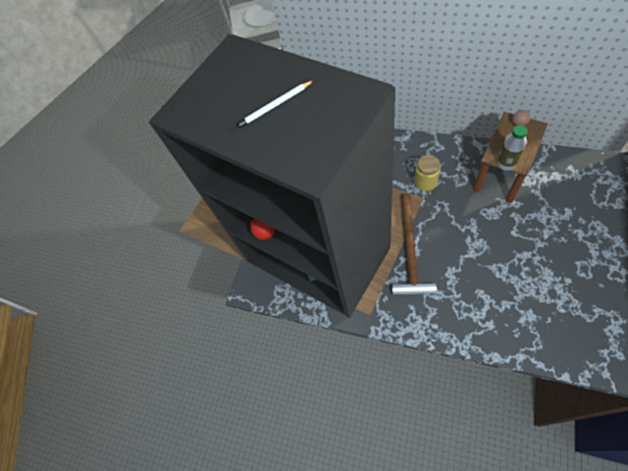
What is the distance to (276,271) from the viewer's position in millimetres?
1198

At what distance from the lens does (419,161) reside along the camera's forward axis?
3.938ft

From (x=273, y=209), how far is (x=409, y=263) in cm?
47.3

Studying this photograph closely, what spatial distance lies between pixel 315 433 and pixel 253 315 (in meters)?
0.583

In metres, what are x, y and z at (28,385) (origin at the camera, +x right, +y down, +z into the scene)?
(-1.343, 0.705, 2.004)

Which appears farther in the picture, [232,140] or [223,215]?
[223,215]

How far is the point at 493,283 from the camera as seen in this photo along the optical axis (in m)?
1.109

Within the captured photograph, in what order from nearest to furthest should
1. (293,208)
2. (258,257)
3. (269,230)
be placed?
(293,208), (269,230), (258,257)

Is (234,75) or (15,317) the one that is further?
(15,317)

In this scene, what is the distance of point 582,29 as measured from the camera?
1.027 m

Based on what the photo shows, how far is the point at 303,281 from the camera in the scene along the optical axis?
3.847ft

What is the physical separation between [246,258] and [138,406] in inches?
44.56

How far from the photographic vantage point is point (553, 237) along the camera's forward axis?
3.742ft

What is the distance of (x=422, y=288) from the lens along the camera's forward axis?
43.39 inches

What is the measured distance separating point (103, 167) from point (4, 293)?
0.870 m

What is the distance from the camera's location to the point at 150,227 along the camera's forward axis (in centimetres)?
231.7

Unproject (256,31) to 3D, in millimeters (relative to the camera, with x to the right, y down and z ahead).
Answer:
(-332, -1179, 2463)

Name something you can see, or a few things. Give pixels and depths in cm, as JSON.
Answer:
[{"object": "bottle", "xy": [512, 148], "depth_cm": 100.8}, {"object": "pencil", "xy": [273, 104], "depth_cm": 68.6}, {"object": "hammer", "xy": [411, 256], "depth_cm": 114.7}, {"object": "jar", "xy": [427, 173], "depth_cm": 118.4}]
